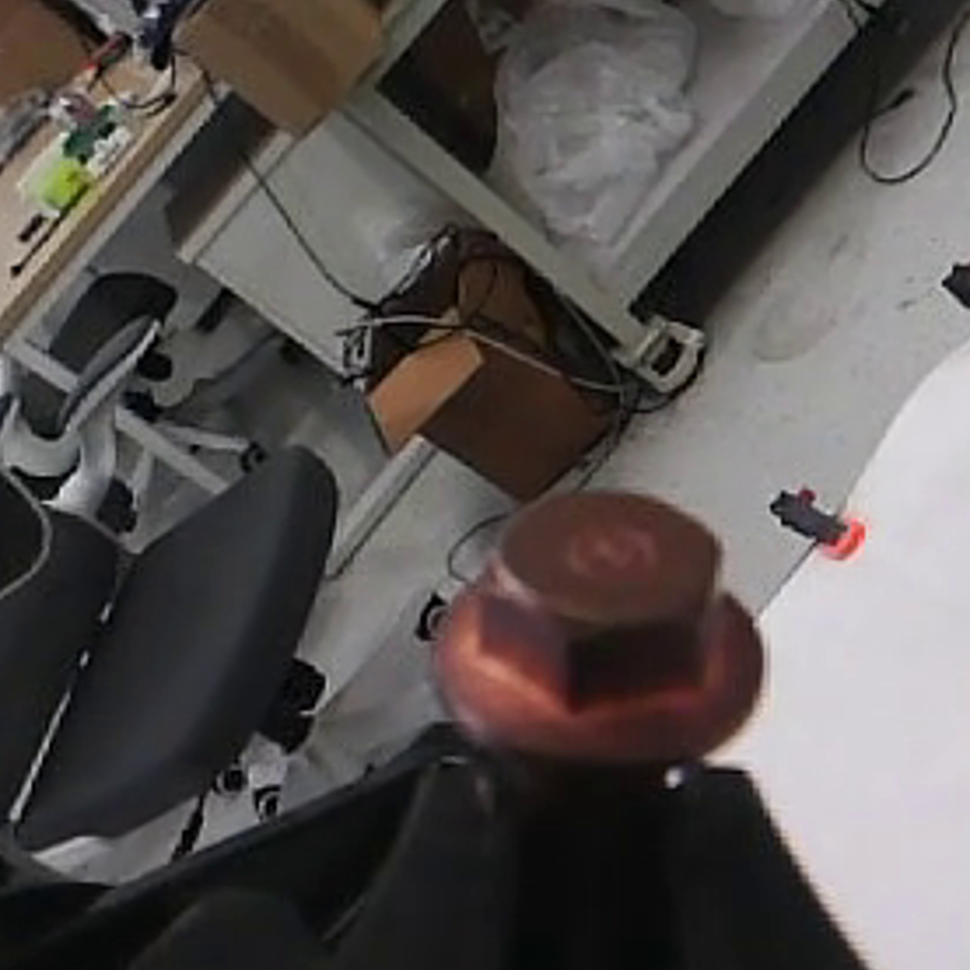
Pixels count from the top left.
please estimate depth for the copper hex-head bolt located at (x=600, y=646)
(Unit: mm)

93 millimeters

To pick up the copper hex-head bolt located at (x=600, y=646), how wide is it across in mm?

18 millimeters

